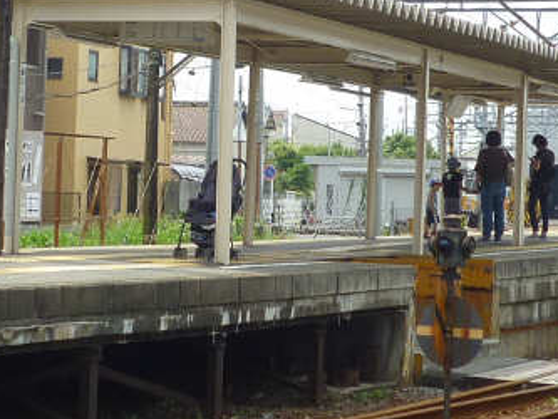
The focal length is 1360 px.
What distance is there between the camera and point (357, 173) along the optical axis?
49763 mm

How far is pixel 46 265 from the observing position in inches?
533

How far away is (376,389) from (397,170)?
33195 mm

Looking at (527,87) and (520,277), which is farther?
(527,87)

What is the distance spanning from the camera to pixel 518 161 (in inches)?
899

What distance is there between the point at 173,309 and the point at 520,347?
8.14 metres

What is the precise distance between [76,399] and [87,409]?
2.27 meters

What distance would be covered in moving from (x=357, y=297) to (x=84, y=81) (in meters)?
30.2

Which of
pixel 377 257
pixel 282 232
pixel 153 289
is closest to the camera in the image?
pixel 153 289

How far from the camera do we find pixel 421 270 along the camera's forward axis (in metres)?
10.2

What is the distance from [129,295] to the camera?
37.8 ft

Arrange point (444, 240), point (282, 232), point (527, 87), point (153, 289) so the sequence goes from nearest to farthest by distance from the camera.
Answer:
point (444, 240), point (153, 289), point (527, 87), point (282, 232)

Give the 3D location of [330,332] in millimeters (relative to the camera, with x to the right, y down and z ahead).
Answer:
(621, 1476, 16417)

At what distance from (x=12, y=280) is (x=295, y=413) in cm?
404

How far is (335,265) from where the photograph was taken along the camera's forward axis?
611 inches

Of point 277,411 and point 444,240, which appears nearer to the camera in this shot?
point 444,240

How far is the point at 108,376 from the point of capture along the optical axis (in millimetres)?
12095

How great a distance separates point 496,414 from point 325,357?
2.61 m

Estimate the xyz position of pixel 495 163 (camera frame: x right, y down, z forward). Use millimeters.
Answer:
(3522, -755, 22275)

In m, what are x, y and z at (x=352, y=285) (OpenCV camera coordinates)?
(0.79, 0.82, 14.76)

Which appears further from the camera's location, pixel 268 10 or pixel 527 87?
pixel 527 87

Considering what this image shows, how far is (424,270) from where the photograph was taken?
1017 cm

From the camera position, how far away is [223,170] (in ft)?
46.9
